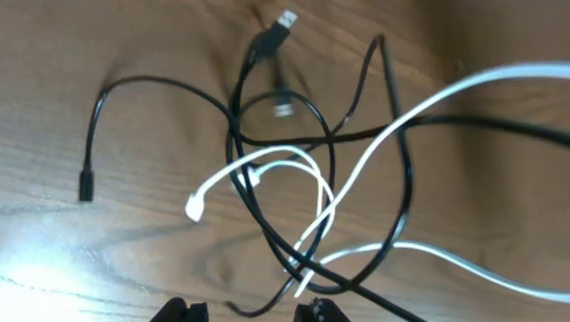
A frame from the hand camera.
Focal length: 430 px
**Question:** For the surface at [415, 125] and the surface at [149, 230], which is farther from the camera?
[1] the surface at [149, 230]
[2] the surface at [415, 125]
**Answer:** 2

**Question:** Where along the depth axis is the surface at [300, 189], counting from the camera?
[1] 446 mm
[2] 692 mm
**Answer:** 1

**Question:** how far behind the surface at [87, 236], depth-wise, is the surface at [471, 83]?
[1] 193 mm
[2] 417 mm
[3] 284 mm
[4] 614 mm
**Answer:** 1

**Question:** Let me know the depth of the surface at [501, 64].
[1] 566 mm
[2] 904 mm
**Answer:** 1

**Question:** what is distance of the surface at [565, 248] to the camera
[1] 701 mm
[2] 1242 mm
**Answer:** 1

